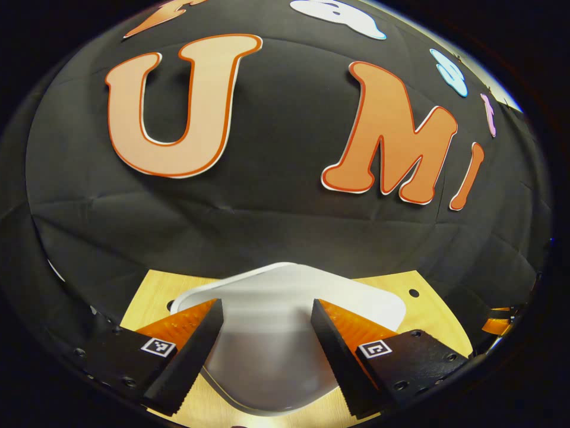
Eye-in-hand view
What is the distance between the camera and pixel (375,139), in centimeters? Approx. 31.2 centimeters.
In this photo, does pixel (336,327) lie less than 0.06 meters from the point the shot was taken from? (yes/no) No.
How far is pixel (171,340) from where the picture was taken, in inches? Approx. 2.6 inches.
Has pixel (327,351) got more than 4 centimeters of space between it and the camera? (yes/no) Yes.
